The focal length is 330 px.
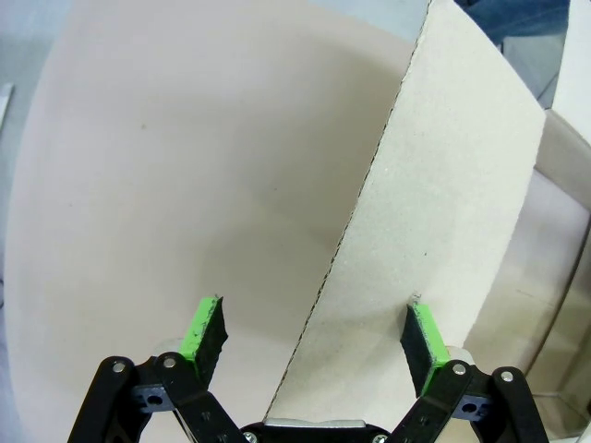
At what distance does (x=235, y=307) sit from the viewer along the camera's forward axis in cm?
27.7

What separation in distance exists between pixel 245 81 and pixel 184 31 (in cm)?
7.2

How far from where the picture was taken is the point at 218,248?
0.268 meters

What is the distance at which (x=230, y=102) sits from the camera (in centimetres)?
25.1

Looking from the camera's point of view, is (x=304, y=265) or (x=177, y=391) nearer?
(x=177, y=391)

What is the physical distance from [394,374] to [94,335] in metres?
0.273

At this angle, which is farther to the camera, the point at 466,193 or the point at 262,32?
the point at 262,32

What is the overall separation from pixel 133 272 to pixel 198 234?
0.226 ft

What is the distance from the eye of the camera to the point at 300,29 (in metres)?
0.246

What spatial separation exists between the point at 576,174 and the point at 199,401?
333 millimetres

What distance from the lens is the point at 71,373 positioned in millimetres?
273

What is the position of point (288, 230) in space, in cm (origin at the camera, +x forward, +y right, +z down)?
(27.1, -0.6, 0.3)

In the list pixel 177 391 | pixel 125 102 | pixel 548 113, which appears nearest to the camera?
pixel 177 391

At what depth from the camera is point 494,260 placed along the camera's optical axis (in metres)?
0.153

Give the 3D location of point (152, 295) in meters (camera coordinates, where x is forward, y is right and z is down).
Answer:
(0.269, -0.124, 0.060)

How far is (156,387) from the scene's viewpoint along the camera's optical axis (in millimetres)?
85

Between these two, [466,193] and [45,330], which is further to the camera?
[45,330]

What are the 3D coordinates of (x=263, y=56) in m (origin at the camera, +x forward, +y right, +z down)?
(0.247, -0.026, -0.137)

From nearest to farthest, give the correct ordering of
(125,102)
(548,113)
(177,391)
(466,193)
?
1. (177,391)
2. (466,193)
3. (548,113)
4. (125,102)

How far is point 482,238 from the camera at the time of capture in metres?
0.144

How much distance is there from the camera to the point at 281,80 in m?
0.252

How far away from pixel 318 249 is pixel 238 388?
15.3 cm

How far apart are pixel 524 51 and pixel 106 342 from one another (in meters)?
0.447
